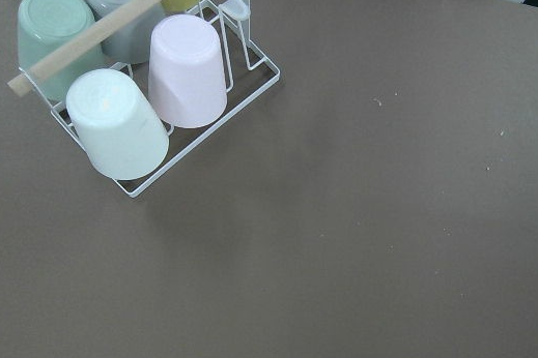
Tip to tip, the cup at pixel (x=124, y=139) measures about 101 mm.
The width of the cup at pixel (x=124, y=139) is 65 mm.
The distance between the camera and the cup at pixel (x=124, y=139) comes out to 407 mm.
